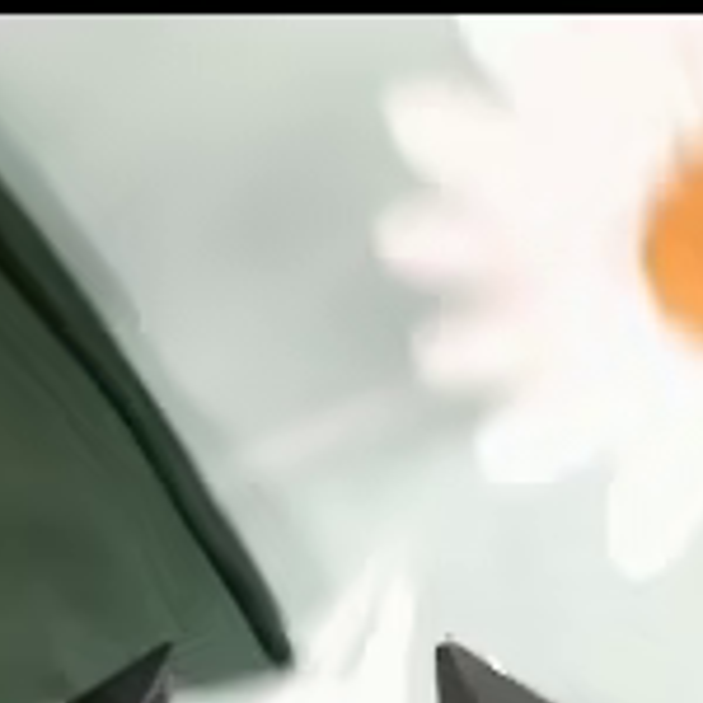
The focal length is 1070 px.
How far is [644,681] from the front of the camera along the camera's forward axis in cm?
21.2

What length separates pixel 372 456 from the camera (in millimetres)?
213

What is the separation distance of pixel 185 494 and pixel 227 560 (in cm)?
1.8

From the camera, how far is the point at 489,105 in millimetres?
175

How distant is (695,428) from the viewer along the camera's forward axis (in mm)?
186

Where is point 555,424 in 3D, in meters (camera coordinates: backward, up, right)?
(-0.195, -0.013, 0.037)

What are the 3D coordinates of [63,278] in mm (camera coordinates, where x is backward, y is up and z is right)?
(-222, 15, -59)

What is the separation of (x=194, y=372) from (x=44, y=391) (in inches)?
1.59

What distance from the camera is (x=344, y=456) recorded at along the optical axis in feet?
0.71

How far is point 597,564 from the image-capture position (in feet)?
0.67

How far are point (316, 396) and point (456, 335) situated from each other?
0.108ft

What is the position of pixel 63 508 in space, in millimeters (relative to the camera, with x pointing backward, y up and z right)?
(-252, -37, -69)

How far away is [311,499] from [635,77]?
0.10 m

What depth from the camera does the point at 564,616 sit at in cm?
21.3

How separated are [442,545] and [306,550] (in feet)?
0.10

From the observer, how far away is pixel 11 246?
223 mm

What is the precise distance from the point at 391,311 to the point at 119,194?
2.26 inches

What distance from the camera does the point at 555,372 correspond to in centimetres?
19.0
